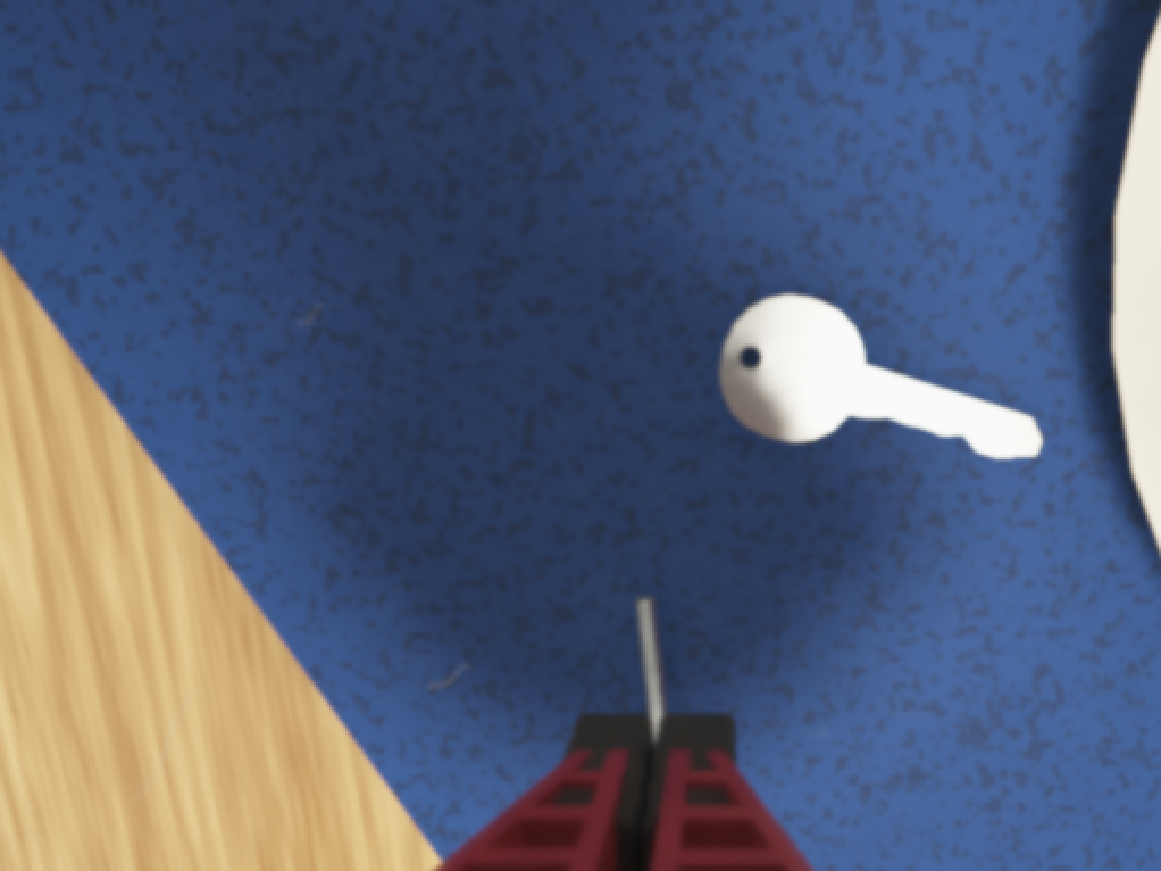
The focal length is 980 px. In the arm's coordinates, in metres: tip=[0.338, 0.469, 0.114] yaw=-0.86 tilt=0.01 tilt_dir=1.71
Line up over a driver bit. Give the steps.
Driver bit: at (650, 658)
Spot straight below the gripper: (678, 643)
Error right in the image ≈ -0.006 m
Error up in the image ≈ -0.002 m
Image right, in the arm's axes = (cos(yaw), sin(yaw)) = (cos(-0.86), sin(-0.86)) = (0.652, -0.758)
Image up, in the arm's axes = (-sin(yaw), cos(yaw)) = (0.758, 0.652)
Move = error right × image right + error up × image up = -0.006 × (0.652, -0.758) + (-0.002) × (0.758, 0.652) = (-0.005, 0.003) m
Target = tip + move = (0.338, 0.469) + (-0.005, 0.003) = (0.333, 0.472) m
Length of the move = √((-0.005)² + 0.003²) = 0.006 m
Lined up before moving (within 0.02 m)? 0.006 < 0.02, so yes
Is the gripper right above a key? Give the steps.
Key: at (837, 383)
Spot straight below the gripper: (678, 643)
Error right in the image ≈ 0.027 m
Error up in the image ≈ 0.048 m
Image right, in the arm's axes = (cos(yaw), sin(yaw)) = (cos(-0.86), sin(-0.86)) = (0.652, -0.758)
Image up, in the arm's axes = (-sin(yaw), cos(yaw)) = (0.758, 0.652)
Move = error right × image right + error up × image up = 0.027 × (0.652, -0.758) + 0.048 × (0.758, 0.652) = (0.054, 0.011) m
Target = tip + move = (0.338, 0.469) + (0.054, 0.011) = (0.392, 0.480) m
Length of the move = √(0.054² + 0.011²) = 0.055 m
Lined up (within 0.02 m)? 0.055 ≥ 0.02, so no
